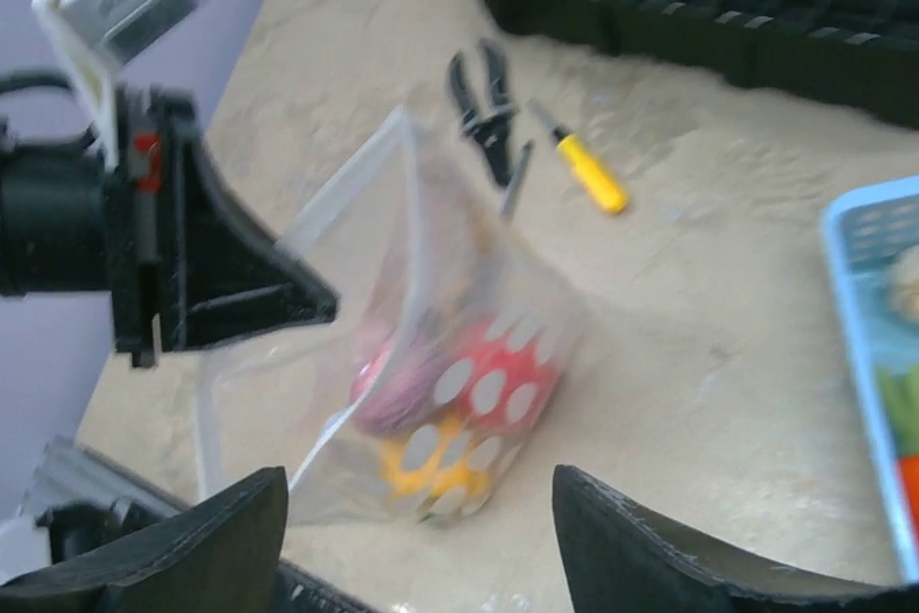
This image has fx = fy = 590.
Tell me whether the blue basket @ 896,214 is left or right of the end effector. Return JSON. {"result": "right"}
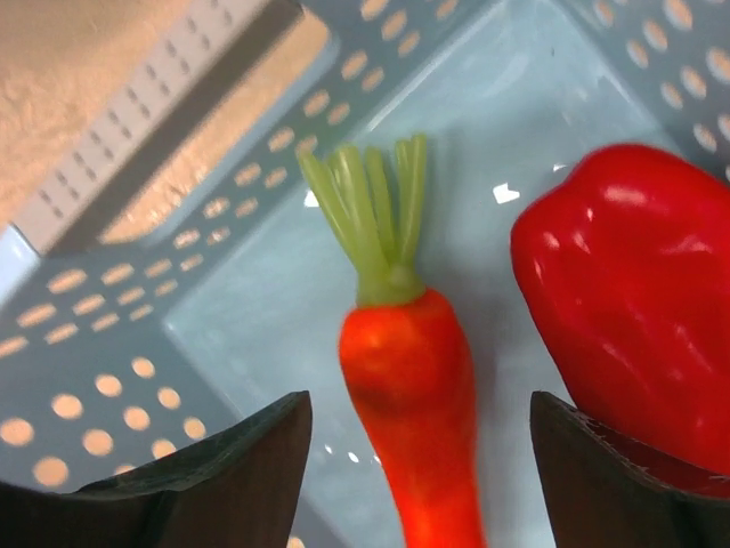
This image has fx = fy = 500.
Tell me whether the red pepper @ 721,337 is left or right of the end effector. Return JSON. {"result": "right"}
